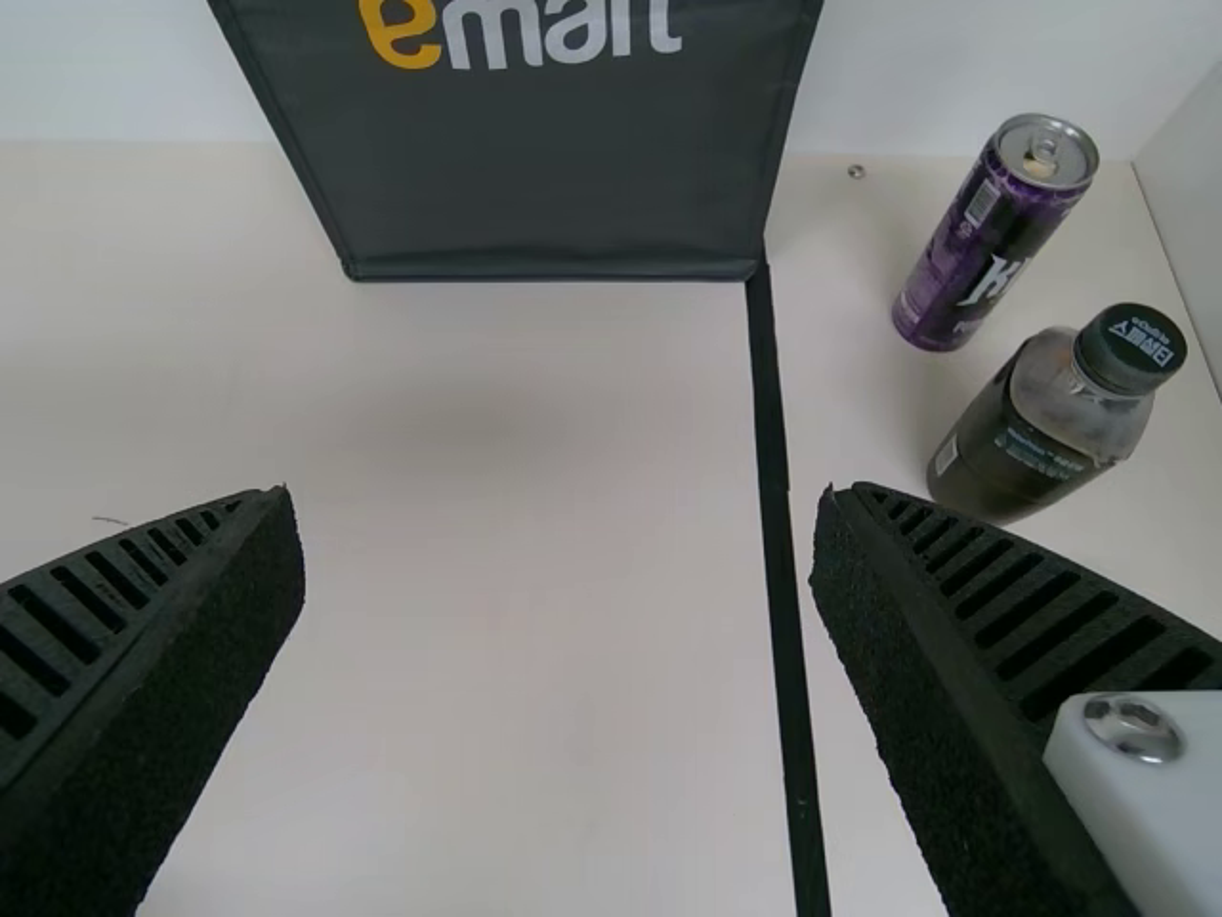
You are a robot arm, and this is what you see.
To pick up the can, how wide is it across? Answer: 5.4 centimeters wide.
Whats the length of the can Answer: It measures roughly 15.7 centimeters.
what depth is the can at Answer: 38.9 centimeters, roughly.
Q: distance between the bag at x=468, y=138 and the black strip at x=808, y=858? Answer: Somewhere around 42.4 centimeters.
Work out how far the bottle is from the camera's viewpoint. Answer: Approximately 35.2 centimeters.
